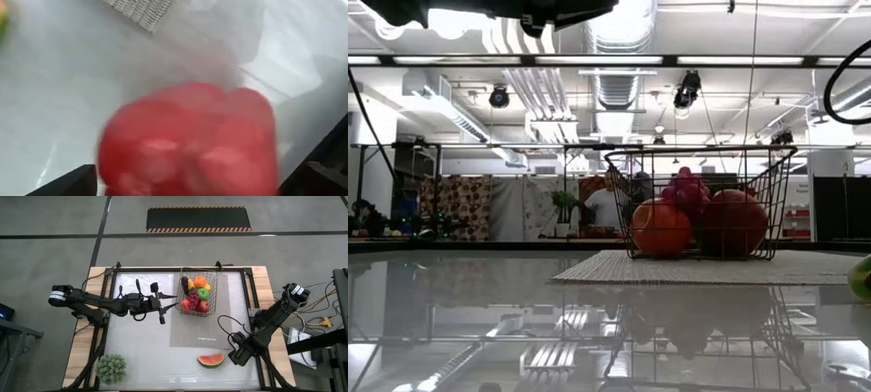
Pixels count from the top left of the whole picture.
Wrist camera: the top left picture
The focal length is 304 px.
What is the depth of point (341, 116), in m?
0.165
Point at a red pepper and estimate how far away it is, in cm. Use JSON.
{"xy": [189, 182], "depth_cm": 9.7}
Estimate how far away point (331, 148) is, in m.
0.160
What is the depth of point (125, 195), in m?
0.106
